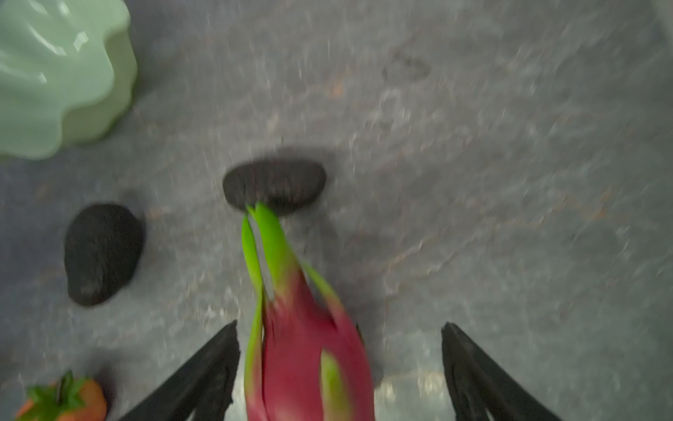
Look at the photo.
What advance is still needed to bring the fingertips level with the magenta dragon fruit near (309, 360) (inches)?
0.9 inches in the pointing direction.
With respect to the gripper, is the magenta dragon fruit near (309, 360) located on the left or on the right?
My answer: left.
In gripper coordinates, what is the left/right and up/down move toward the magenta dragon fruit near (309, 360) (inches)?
It's 0.6 inches left and 2.0 inches down in the gripper's frame.
